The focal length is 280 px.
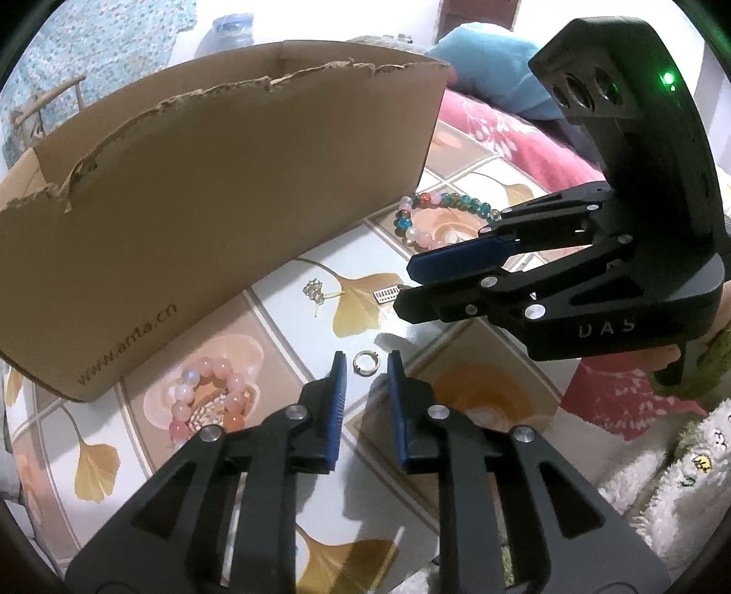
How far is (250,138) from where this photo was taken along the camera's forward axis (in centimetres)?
9.1

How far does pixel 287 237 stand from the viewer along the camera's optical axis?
0.500 ft

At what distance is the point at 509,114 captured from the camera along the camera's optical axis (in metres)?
0.39

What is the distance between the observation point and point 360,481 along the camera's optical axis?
102 millimetres

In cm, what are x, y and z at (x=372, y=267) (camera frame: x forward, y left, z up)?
(17.4, -0.3, 1.5)

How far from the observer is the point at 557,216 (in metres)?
0.12

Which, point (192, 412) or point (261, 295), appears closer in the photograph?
point (192, 412)

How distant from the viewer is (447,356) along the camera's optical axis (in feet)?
0.47

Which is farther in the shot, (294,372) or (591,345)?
(294,372)

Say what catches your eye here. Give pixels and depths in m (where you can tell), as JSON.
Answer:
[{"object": "cardboard box", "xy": [219, 183], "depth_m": 0.095}, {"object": "small ring", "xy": [364, 363]}]

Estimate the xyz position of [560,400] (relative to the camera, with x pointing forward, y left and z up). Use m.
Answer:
(0.130, -0.116, -0.066)

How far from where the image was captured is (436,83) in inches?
5.70

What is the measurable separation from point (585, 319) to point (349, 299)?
12.1 centimetres

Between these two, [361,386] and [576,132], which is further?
[576,132]

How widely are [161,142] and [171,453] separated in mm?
133

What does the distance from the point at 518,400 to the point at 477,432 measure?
8.2 cm

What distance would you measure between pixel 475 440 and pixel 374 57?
258 mm

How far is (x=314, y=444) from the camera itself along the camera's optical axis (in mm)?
70
